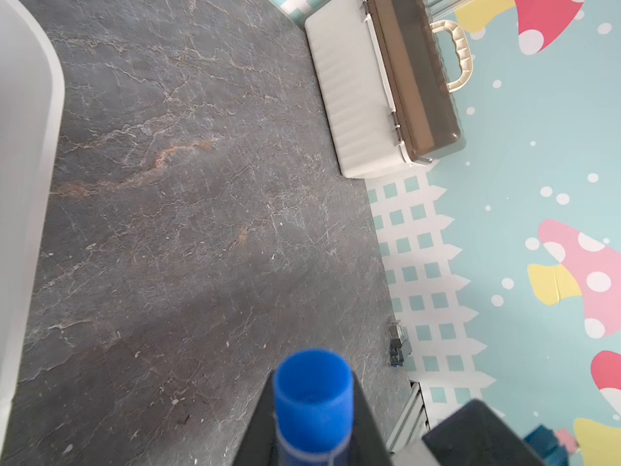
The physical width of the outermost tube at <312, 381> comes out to 1.6 cm.
